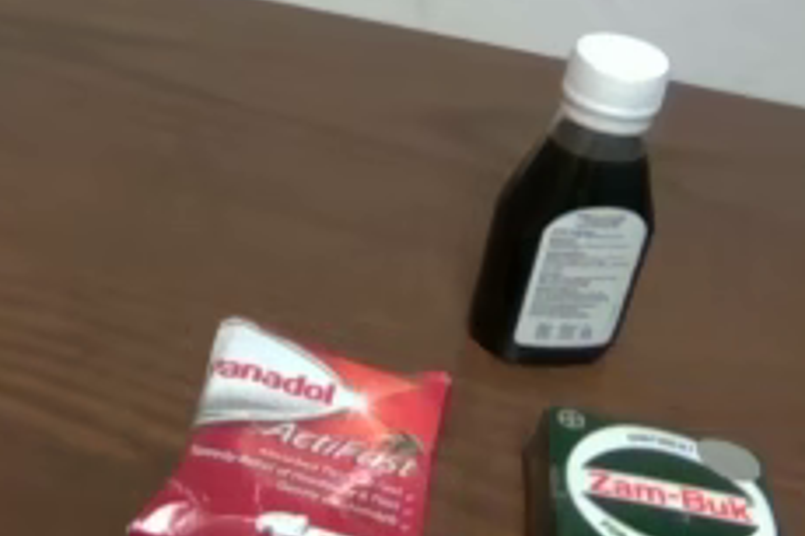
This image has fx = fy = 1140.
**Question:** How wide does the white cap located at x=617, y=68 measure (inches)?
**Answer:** 1.1 inches

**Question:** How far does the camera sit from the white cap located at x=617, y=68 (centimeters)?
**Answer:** 33.6 centimeters

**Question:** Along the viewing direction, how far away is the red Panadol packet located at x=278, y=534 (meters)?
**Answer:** 0.267 meters

